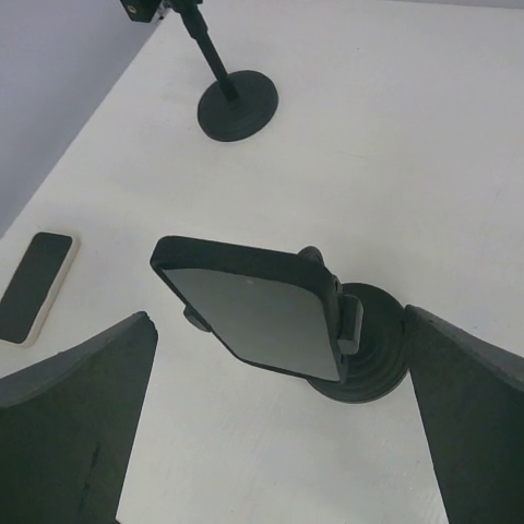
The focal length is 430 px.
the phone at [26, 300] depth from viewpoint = 52 centimeters.
